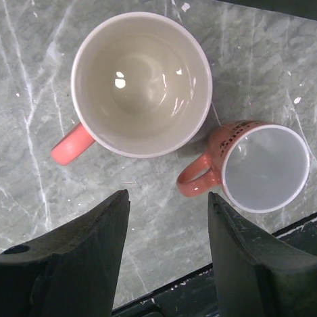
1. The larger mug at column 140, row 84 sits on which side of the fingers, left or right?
left
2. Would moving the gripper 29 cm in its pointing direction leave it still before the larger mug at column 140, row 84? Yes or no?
no
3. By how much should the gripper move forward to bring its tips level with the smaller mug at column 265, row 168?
about 8.4 cm
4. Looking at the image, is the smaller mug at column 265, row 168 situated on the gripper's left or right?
right
